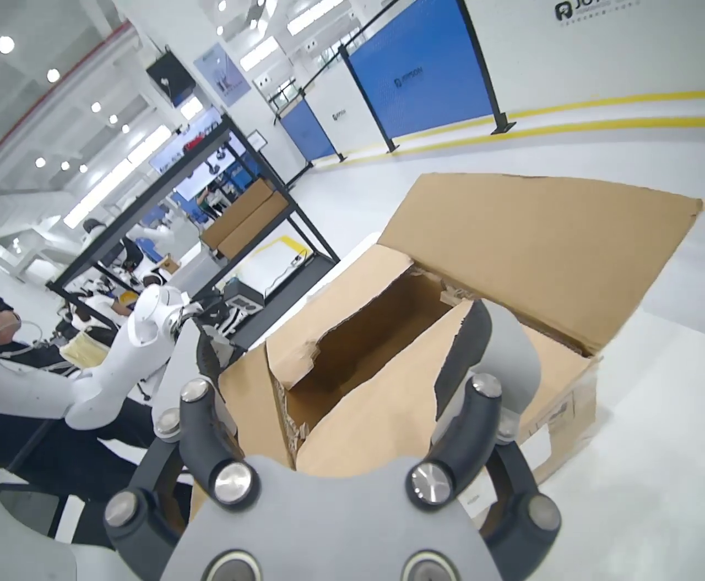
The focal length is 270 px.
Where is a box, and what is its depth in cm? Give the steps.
Location: (258, 192)
Endpoints: (206, 243), (268, 183)
Apparent size = √((268 − 206)² + (243 − 183)²) = 86 px
True size ≈ 29.2 cm
Distance = focal length × true size / apparent size = 270 × 29.2 / 86 = 91.7 cm
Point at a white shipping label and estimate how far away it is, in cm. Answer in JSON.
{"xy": [478, 497], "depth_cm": 18.0}
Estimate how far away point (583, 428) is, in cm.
21.2
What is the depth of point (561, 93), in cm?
159.2
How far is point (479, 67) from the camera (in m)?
1.776
